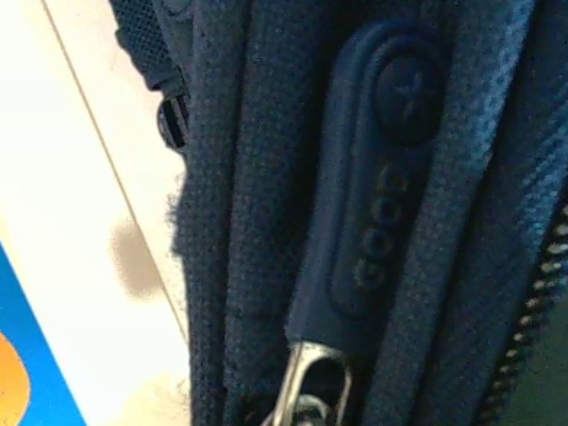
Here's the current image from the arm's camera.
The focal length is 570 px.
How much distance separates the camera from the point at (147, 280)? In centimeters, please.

about 67.1 cm

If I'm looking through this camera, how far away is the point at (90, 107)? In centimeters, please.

about 60.6 cm

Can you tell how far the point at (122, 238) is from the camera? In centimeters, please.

about 66.2 cm

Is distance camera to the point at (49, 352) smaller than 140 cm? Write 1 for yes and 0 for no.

1

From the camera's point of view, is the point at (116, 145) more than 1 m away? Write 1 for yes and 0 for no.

0

